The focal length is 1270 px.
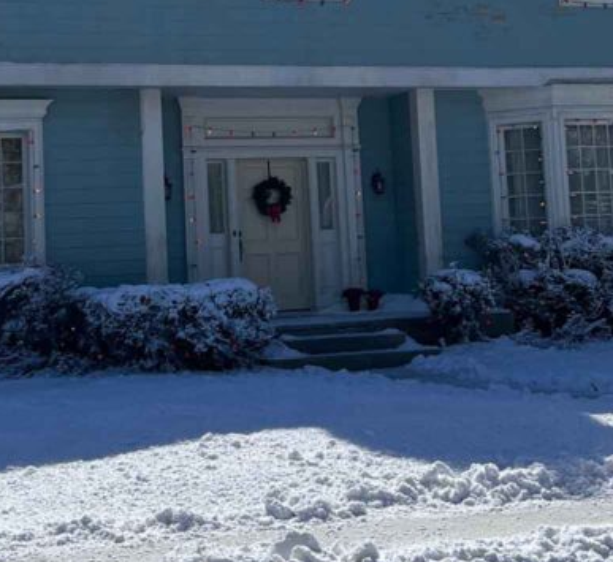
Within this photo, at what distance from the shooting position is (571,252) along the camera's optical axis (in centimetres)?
1485

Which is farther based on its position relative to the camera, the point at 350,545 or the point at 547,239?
the point at 547,239

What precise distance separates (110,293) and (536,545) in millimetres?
7824

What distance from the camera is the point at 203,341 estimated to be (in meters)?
12.5

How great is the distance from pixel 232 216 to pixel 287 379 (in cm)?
410

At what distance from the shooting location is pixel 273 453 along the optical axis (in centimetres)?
814

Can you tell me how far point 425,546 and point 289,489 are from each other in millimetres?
1620

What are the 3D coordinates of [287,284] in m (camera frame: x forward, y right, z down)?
(15.89, -0.24, 0.04)

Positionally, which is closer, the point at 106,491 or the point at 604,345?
the point at 106,491

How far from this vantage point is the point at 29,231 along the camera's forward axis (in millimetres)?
13960

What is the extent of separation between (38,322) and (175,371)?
1505 mm

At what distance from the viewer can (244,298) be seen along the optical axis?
12771 millimetres

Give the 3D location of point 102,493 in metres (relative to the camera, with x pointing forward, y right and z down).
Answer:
(7.11, -1.13, 1.17)

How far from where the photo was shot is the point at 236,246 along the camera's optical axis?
613 inches

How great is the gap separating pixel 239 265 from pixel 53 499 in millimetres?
8721

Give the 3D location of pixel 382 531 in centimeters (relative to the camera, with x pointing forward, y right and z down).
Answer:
(623, 37, 121)

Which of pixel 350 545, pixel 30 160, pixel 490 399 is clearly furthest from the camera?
pixel 30 160

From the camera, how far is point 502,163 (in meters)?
16.0

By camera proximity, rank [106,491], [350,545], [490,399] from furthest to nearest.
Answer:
[490,399]
[106,491]
[350,545]

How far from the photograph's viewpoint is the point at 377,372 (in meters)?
12.9

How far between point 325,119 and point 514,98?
7.83ft

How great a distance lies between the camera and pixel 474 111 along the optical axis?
1595 centimetres

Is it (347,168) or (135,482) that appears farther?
(347,168)
